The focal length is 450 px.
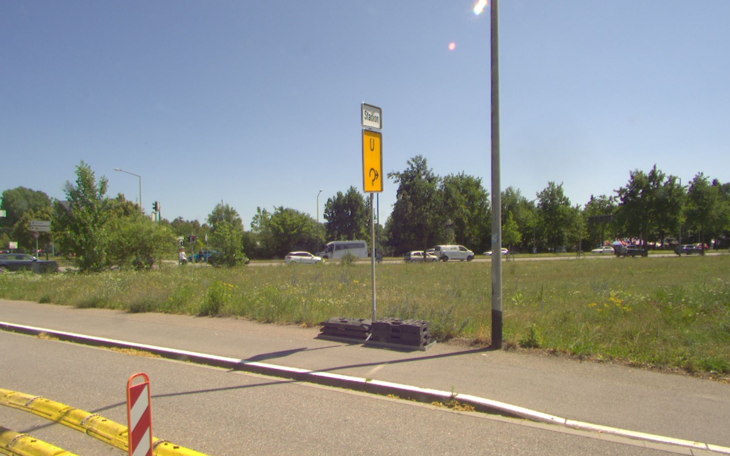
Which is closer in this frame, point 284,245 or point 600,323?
point 600,323

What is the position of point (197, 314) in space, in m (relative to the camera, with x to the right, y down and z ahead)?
(-3.68, 1.83, 9.67)

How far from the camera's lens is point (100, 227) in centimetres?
2395

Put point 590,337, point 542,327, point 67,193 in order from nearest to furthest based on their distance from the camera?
point 590,337, point 542,327, point 67,193

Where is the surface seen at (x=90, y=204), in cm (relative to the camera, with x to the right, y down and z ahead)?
(-1511, -124, 2415)

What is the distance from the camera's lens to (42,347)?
726 centimetres

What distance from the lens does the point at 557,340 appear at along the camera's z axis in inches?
260

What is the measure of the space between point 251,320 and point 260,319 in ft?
0.70

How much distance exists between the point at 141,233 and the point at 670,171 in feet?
184

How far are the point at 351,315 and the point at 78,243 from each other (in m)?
20.4

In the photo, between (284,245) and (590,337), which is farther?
(284,245)

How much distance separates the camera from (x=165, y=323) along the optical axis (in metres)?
8.75

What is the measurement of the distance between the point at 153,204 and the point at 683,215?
64.2 m

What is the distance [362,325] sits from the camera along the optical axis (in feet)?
22.7

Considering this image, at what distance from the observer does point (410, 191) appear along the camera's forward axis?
1879 inches

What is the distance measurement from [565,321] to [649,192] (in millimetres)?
55378

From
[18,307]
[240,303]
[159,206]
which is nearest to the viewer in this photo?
[240,303]

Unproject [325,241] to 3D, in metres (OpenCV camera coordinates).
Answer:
(-6.58, 2.19, 74.38)

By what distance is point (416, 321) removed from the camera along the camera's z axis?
6703mm

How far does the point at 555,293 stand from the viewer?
44.2ft

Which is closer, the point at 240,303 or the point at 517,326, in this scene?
the point at 517,326

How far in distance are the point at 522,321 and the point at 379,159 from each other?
3567 millimetres

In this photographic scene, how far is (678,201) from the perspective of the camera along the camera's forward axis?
53.4 meters
